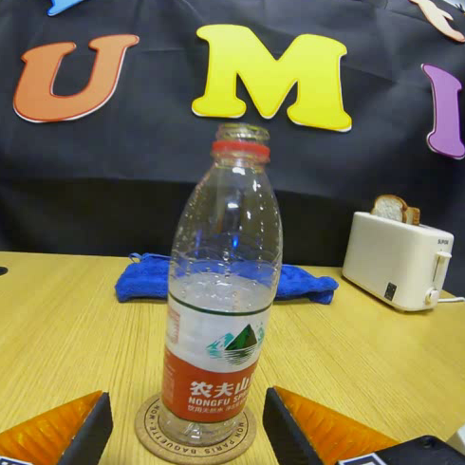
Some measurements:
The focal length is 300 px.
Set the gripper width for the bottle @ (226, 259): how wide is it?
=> approx. 5.2 centimetres
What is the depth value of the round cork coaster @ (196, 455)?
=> approx. 16.4 centimetres
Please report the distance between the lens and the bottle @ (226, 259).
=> approx. 13.4 centimetres
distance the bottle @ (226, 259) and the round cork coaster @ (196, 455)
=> approx. 14.5 centimetres
